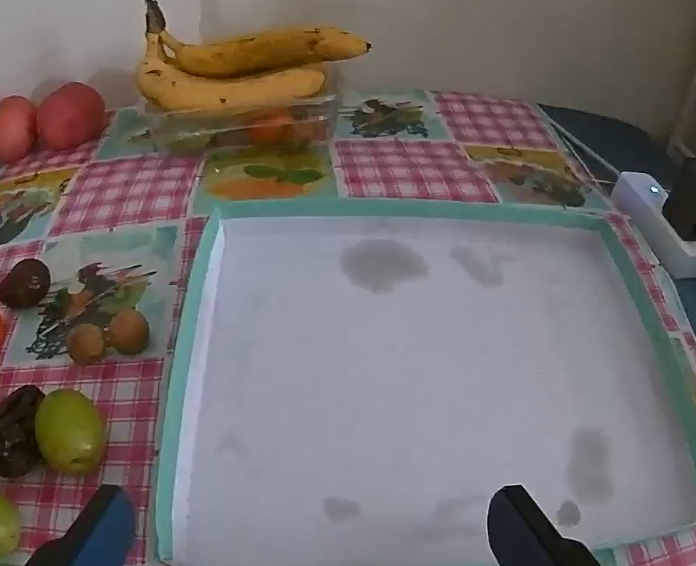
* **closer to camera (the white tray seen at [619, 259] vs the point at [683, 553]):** The point at [683, 553].
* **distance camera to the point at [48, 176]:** 411 millimeters.
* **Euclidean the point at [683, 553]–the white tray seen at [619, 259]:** 208 millimeters.
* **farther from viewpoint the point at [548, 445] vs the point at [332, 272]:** The point at [332, 272].
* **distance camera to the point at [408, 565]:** 193 millimeters.
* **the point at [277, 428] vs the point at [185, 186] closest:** The point at [277, 428].
